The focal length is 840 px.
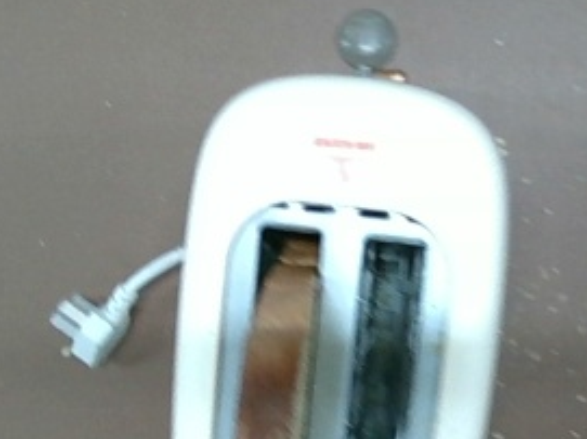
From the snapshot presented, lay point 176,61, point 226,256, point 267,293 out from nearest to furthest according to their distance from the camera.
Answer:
1. point 267,293
2. point 226,256
3. point 176,61

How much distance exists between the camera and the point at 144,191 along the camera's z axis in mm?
505

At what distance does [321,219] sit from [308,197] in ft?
0.033

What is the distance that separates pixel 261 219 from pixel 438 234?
7.0cm

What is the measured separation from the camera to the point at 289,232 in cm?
34.7

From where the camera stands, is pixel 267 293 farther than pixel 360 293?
No

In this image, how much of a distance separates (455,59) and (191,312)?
0.743 feet

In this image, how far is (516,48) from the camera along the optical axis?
0.469 metres

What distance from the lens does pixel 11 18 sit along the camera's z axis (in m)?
0.514

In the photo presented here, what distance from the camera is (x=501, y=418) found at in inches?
18.81

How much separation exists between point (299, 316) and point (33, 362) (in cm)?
28.3

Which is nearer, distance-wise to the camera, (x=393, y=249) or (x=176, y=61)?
(x=393, y=249)

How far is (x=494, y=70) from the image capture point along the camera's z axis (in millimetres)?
472

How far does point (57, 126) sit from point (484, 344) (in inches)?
11.70

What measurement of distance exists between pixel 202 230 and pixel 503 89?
0.217 metres

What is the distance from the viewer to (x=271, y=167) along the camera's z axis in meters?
0.330

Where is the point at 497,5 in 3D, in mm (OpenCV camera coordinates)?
(113, -118, 470)

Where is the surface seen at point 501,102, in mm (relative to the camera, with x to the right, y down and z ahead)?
(117, -65, 472)

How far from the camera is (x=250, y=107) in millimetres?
333

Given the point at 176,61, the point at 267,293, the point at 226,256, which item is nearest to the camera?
the point at 267,293

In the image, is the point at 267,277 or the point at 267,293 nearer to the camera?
the point at 267,293

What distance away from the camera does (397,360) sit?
35.3 centimetres

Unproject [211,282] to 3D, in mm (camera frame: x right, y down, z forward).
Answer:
(-31, 25, 337)
